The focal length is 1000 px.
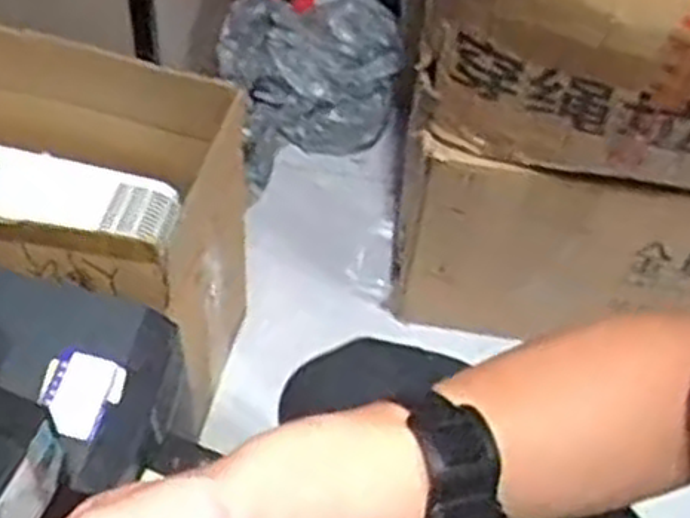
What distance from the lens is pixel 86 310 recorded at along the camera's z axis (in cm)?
78.1

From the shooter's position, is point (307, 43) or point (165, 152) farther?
point (307, 43)

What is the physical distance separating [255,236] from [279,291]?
0.263 feet

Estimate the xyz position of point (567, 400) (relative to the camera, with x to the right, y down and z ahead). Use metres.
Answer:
(0.101, 0.064, 0.483)

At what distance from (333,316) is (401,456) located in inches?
31.25

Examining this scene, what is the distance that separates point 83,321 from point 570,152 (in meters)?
0.46

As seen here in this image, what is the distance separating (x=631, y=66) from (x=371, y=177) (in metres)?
0.58

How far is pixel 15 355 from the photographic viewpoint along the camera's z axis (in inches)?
30.20

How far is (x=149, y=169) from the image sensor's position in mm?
1027

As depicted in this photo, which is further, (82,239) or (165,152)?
(165,152)

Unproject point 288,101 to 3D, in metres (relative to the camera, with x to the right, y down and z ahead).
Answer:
(-0.075, -0.210, 1.320)

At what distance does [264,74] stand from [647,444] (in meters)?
0.90

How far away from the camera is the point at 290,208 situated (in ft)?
4.33

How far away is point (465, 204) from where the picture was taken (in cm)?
103.4

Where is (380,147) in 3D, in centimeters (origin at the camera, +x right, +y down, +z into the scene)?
(4.7, -15.1, 135.5)

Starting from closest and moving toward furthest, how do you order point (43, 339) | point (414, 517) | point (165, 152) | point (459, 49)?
point (414, 517), point (43, 339), point (459, 49), point (165, 152)

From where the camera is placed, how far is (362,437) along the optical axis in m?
0.45

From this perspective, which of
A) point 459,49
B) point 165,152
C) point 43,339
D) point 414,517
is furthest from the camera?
point 165,152

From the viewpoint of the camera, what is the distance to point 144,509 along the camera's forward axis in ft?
1.27

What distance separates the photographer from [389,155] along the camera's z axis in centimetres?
135.7

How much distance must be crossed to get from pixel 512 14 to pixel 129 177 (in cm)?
43.4

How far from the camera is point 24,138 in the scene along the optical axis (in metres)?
1.04

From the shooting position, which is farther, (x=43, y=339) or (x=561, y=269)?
(x=561, y=269)
